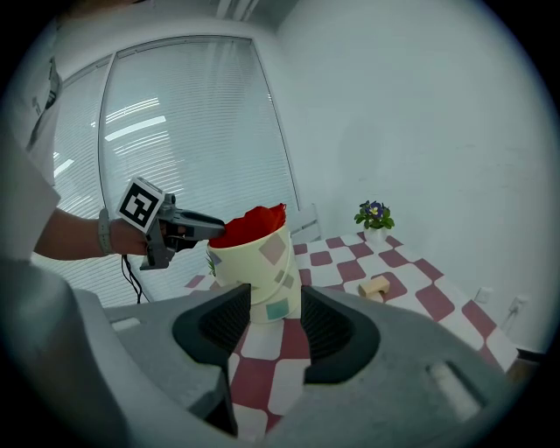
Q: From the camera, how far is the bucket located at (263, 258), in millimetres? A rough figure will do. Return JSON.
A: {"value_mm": 210}
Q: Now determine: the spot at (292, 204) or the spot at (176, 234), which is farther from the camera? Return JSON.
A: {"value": "spot at (292, 204)"}
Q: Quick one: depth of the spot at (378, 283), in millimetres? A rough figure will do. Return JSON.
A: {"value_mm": 226}
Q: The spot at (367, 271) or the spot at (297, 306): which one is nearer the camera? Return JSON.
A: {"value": "spot at (297, 306)"}
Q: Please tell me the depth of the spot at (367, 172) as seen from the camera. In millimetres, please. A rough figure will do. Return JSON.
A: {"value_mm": 672}
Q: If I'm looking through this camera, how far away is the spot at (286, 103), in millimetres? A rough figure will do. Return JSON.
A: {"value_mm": 742}
